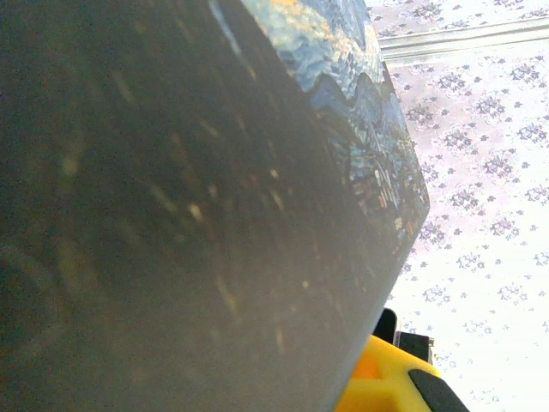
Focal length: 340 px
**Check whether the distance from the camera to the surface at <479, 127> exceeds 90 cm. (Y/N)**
N.

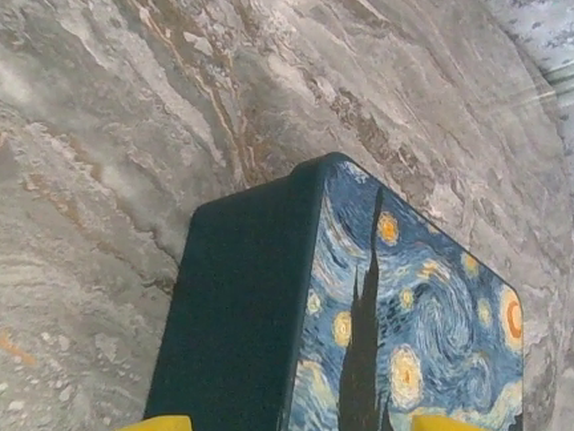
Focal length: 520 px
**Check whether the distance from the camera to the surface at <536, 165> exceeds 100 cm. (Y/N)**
N.

